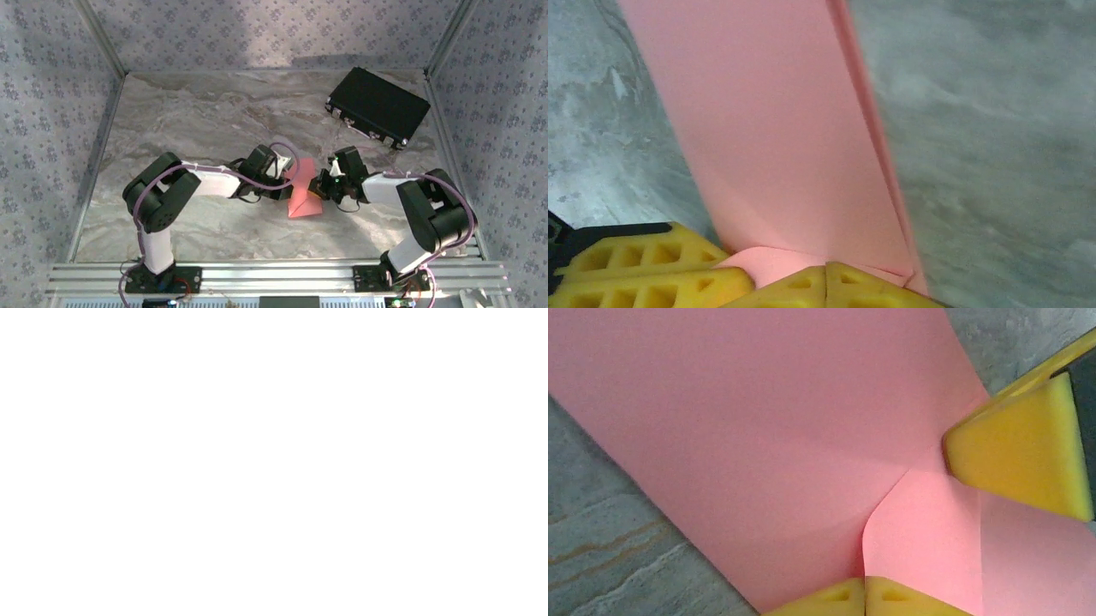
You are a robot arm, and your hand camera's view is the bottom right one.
Pointing the fingers straight at the pink paper at pixel (757, 392) calls for a shift of 2 centimeters to the left and 5 centimeters up.
